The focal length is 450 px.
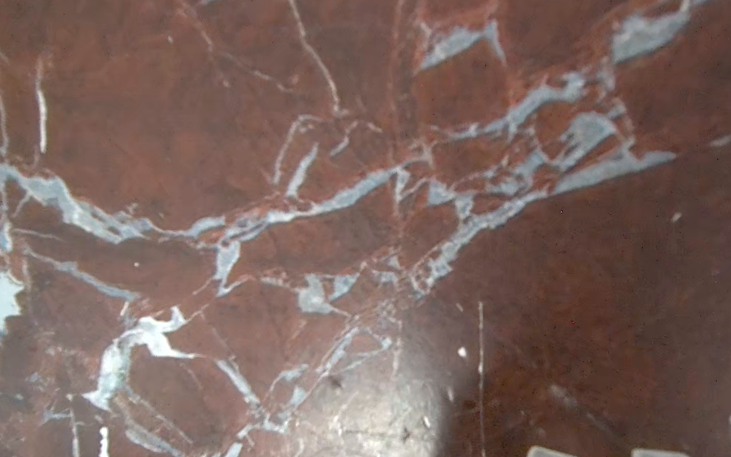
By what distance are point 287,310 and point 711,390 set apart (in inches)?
3.68

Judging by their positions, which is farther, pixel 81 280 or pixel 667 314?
pixel 81 280

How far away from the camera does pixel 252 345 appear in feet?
0.384

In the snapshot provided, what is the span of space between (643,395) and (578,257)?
0.030 metres

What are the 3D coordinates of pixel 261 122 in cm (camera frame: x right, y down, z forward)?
(-2.2, -2.1, 10.7)

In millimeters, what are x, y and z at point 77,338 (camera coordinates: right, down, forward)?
(-76, 28, 137)

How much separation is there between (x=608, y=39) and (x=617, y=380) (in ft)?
0.205

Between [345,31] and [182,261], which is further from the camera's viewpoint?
[182,261]

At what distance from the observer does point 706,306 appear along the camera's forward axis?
0.252 ft

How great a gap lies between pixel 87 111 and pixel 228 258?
0.153 feet

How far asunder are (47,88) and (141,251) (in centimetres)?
4.2

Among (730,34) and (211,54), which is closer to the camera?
(730,34)

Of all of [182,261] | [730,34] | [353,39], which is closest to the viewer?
[730,34]

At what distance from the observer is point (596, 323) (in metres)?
0.085

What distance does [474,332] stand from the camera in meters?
0.095

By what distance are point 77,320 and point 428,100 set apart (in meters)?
0.110

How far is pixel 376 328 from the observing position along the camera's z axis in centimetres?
10.4

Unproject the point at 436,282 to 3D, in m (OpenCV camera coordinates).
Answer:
(0.016, 0.011, 0.097)

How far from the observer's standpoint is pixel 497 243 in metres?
0.091

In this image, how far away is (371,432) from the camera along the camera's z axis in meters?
0.108

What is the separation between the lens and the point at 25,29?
0.126m

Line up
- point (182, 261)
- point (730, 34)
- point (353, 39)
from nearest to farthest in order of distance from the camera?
point (730, 34)
point (353, 39)
point (182, 261)

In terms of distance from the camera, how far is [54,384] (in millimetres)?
144
